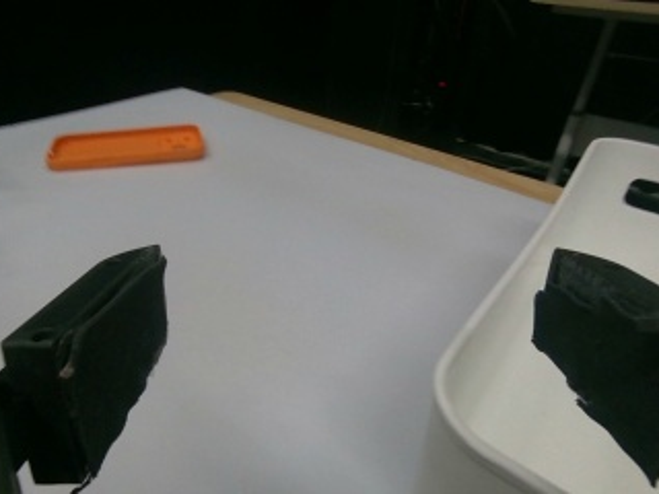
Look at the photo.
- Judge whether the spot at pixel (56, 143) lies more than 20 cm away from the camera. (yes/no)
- Yes
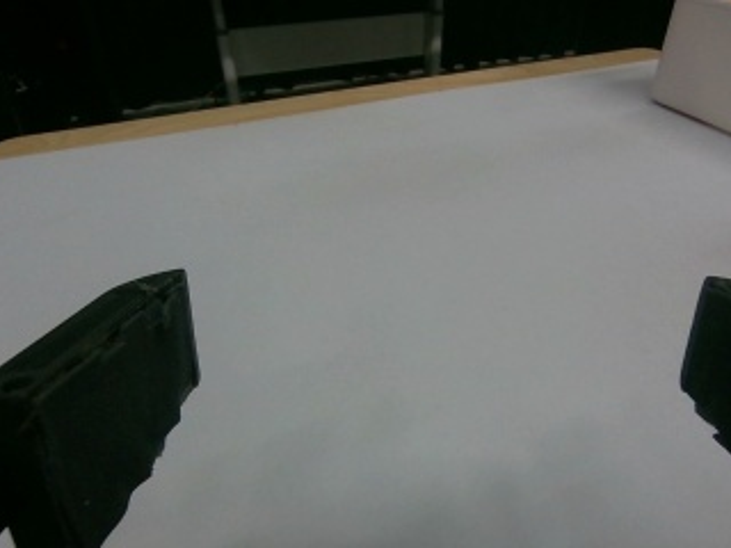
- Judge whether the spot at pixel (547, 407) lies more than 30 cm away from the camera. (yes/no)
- No
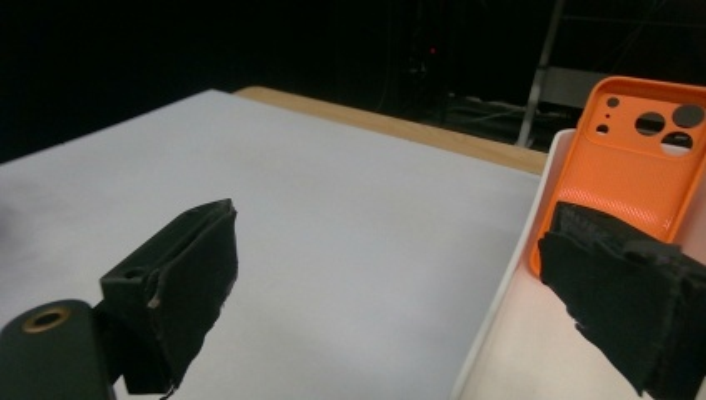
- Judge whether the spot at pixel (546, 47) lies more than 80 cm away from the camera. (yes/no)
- Yes
